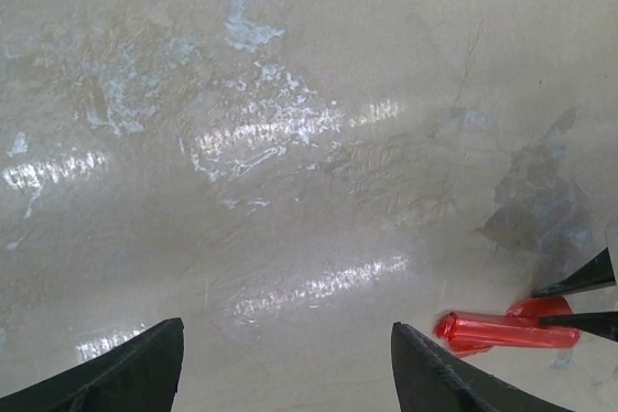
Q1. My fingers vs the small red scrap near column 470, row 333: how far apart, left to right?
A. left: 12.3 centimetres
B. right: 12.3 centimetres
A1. B

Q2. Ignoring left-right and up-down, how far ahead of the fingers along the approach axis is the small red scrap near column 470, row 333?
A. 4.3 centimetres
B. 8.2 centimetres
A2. B

